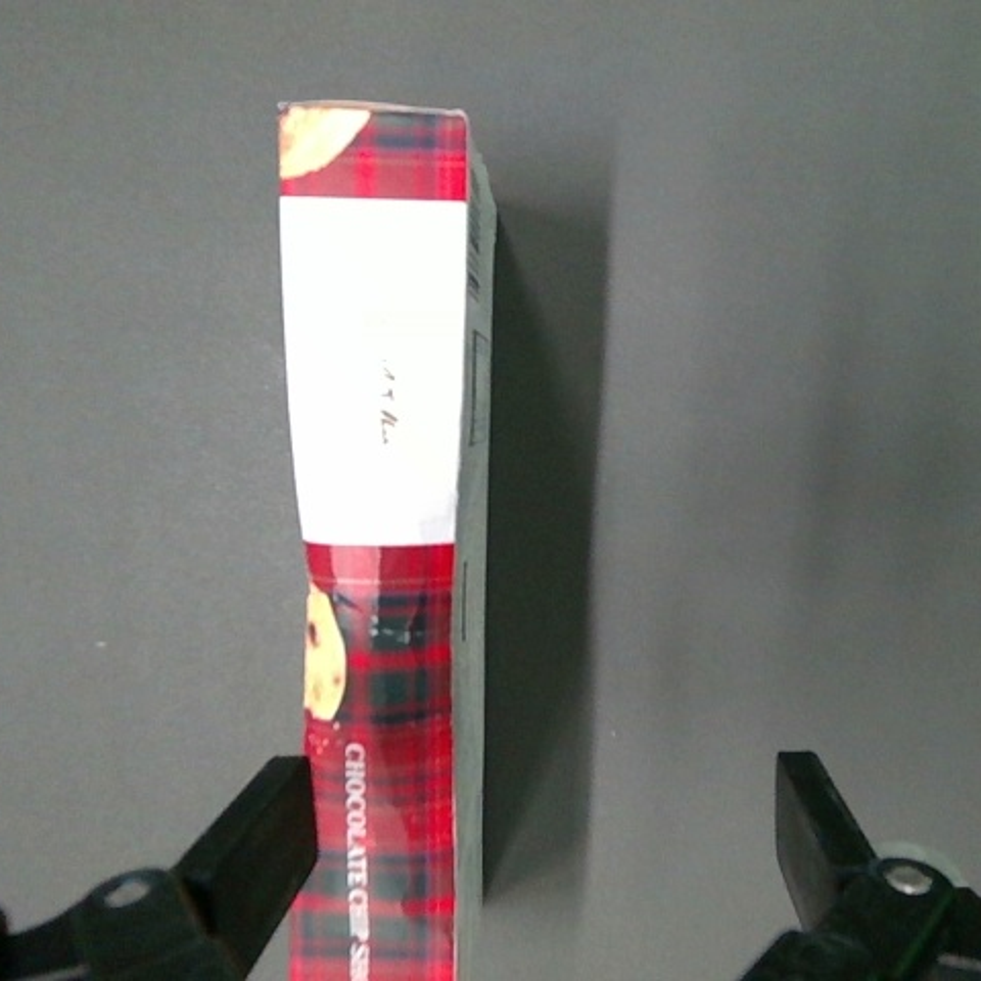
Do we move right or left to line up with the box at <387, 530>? left
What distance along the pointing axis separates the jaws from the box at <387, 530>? 13 millimetres
